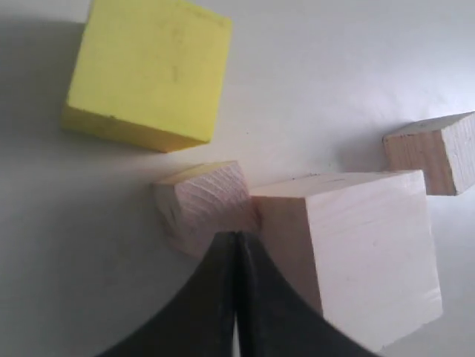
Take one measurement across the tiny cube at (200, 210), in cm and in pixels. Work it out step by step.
Actual span: about 4.6 cm
Opposite edges: (167, 224), (248, 191)
Span in pixels = sqrt((248 - 167)^2 + (224 - 191)^2) = 87 px
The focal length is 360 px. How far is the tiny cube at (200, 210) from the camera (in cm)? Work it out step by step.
Distance = focal length * actual span / span in pixels = 360 * 4.6 / 87 = 19.0 cm
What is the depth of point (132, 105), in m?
0.143
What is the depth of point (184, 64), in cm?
15.5
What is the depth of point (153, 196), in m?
0.204
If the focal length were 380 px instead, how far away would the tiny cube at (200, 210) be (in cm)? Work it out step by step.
Distance = focal length * actual span / span in pixels = 380 * 4.6 / 87 = 20.1 cm
